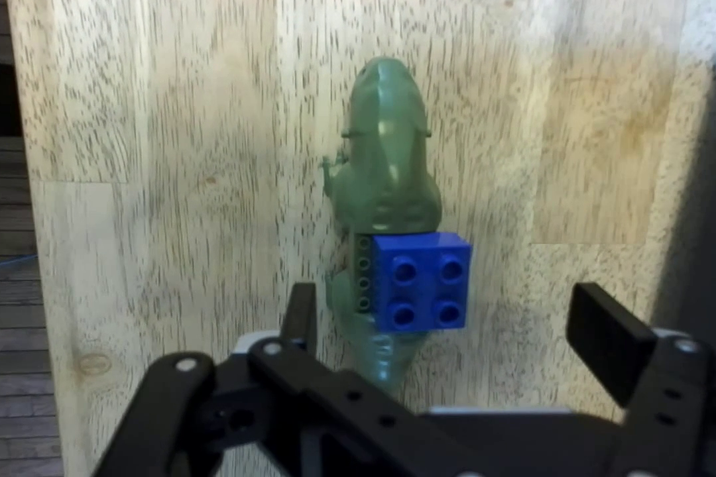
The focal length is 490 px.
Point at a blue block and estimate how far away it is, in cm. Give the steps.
Location: (421, 285)
Edge pixels: (417, 234), (417, 331)
Size in pixels = 331 - 234 = 97 px
Real size: about 3.5 cm
Distance from the camera = focal length * real size / size in pixels = 490 * 3.5 / 97 = 17.7 cm
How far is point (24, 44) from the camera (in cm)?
20.0
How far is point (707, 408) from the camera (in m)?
0.092
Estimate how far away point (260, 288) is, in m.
0.237
